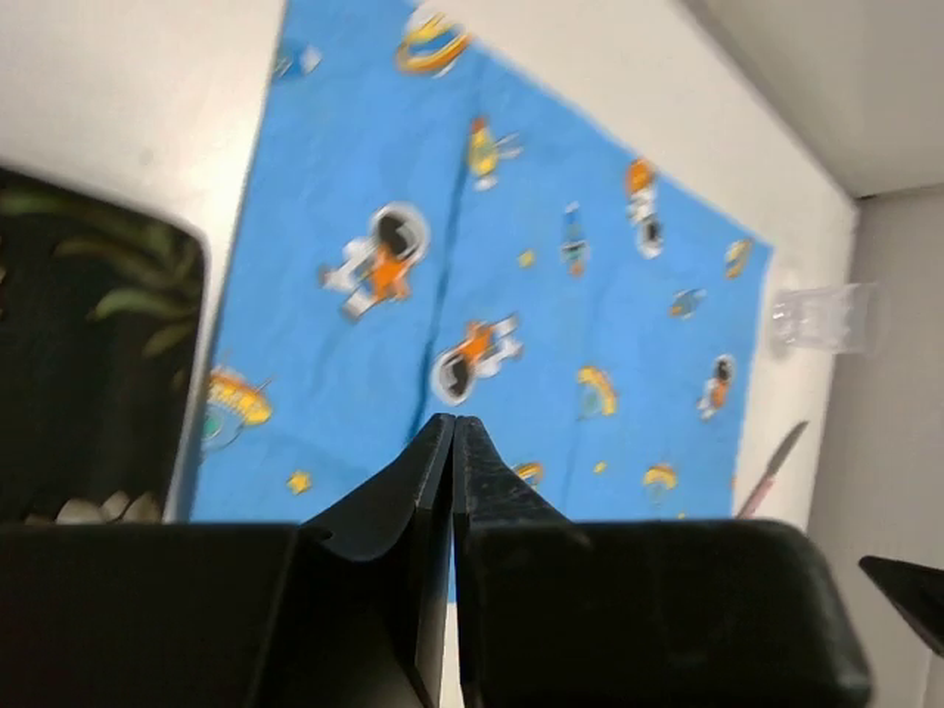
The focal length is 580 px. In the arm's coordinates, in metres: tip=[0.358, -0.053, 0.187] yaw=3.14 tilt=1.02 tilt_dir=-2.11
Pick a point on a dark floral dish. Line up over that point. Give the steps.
Dark floral dish: at (99, 279)
Going straight down, the gripper lands at: (238, 379)
Offset right in the image: about -0.059 m
Offset up in the image: about 0.046 m
Image right, in the arm's axes = (cos(yaw), sin(yaw)) = (cos(3.14), sin(3.14)) = (-1.000, 0.002)
Image up, in the arm's axes = (-sin(yaw), cos(yaw)) = (-0.002, -1.000)
Move = offset right * image right + offset up * image up = -0.059 * (-1.000, 0.002) + 0.046 * (-0.002, -1.000) = (0.059, -0.046) m
Goal = tip + move = (0.358, -0.053) + (0.059, -0.046) = (0.417, -0.099) m
Distance to move = sqrt(0.059^2 + (-0.046)^2) = 0.075 m
Lined up to begin with (within 0.02 m)? 0.075 >= 0.02, so no
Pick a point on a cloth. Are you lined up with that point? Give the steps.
Cloth: at (453, 250)
Going straight down, the gripper lands at: (238, 379)
Offset right in the image: about 0.133 m
Offset up in the image: about 0.072 m
Image right, in the arm's axes = (cos(yaw), sin(yaw)) = (cos(3.14), sin(3.14)) = (-1.000, 0.002)
Image up, in the arm's axes = (-sin(yaw), cos(yaw)) = (-0.002, -1.000)
Move = offset right * image right + offset up * image up = 0.133 * (-1.000, 0.002) + 0.072 * (-0.002, -1.000) = (-0.133, -0.072) m
Goal = tip + move = (0.358, -0.053) + (-0.133, -0.072) = (0.225, -0.125) m
Distance to move = sqrt((-0.133)^2 + (-0.072)^2) = 0.151 m
Lined up (within 0.02 m)? 0.151 >= 0.02, so no
